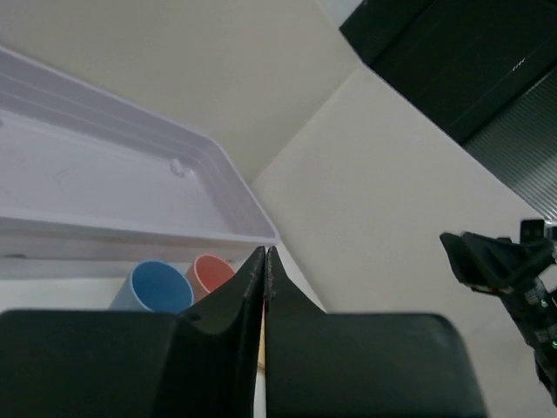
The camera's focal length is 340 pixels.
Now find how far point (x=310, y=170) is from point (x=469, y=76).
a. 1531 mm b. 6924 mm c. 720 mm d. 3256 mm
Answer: c
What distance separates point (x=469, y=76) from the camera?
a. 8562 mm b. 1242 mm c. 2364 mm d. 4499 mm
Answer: b
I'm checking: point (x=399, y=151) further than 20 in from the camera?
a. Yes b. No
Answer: a
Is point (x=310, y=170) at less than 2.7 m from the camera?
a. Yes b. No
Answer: a
